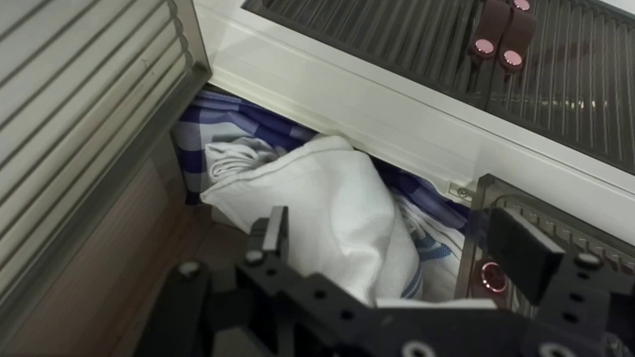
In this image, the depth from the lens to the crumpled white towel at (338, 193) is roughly 23 centimeters.
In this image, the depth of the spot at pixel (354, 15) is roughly 29 centimeters.
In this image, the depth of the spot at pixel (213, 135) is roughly 29 centimeters.
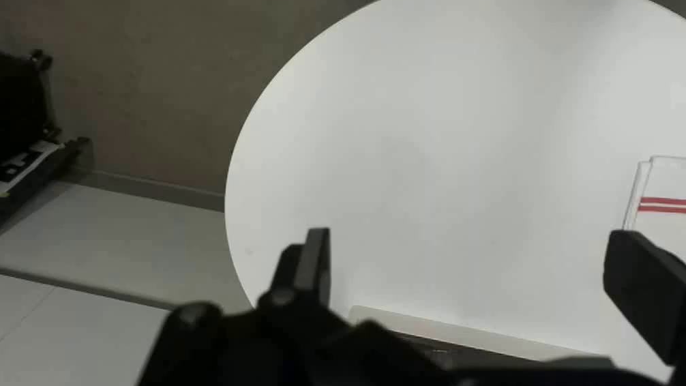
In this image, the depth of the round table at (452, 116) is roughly 75 centimeters.
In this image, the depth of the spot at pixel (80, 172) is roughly 252 centimeters.
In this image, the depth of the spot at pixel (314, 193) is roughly 87 centimeters.
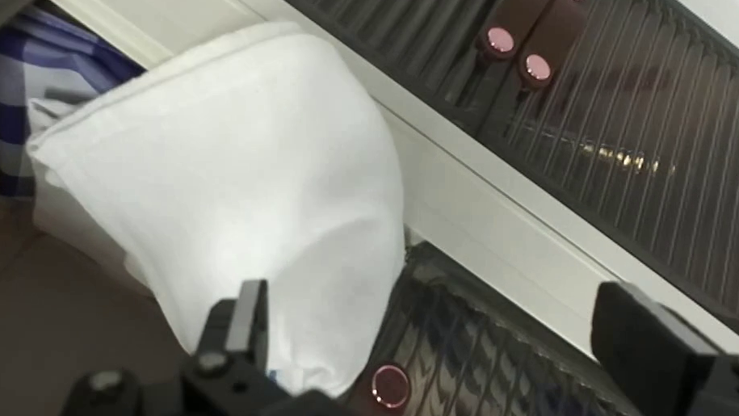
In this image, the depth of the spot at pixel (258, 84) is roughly 24 centimeters.
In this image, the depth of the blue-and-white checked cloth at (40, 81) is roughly 27 centimeters.
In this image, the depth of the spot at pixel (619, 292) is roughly 16 centimeters.
